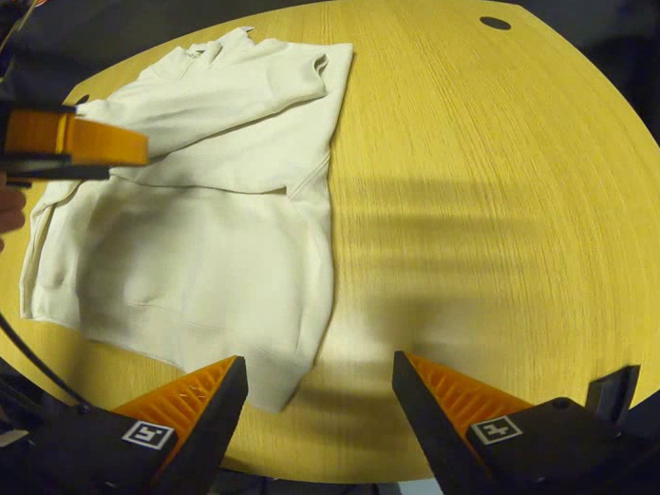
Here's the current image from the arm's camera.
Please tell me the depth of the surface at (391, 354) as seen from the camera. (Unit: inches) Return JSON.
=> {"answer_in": 8.0}
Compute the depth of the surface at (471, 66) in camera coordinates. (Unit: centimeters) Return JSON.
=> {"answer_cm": 28.5}
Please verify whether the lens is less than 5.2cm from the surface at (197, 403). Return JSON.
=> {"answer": false}
